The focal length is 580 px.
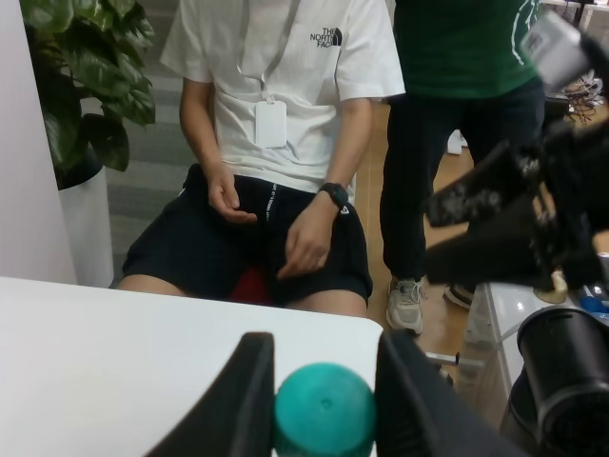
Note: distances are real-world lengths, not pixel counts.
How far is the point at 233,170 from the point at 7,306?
50.3 cm

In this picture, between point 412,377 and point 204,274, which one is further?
point 204,274

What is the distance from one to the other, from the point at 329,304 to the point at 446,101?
25.75 inches

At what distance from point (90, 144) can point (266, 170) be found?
1.115 feet

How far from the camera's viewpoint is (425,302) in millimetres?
1712

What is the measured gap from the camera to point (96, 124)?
107.3 centimetres

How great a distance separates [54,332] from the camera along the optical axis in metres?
0.588

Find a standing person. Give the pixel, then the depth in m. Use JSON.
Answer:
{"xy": [457, 114], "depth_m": 1.332}

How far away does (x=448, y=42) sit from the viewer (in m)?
1.196

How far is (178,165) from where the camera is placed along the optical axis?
76.16 inches

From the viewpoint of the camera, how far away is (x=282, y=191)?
1.033m

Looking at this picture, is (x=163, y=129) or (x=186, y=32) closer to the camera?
(x=186, y=32)

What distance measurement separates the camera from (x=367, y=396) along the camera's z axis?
117 millimetres

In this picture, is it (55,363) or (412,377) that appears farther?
(55,363)

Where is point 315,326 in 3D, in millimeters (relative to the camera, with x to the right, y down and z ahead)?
(6, 100, 619)

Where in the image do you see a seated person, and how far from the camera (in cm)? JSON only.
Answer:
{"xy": [271, 171], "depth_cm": 104.0}

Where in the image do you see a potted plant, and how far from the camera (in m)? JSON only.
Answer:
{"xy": [81, 86], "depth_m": 1.025}

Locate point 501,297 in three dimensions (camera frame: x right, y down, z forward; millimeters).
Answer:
(320, 108, 963)

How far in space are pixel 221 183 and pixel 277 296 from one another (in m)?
0.215

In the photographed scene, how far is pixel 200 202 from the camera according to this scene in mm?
1021
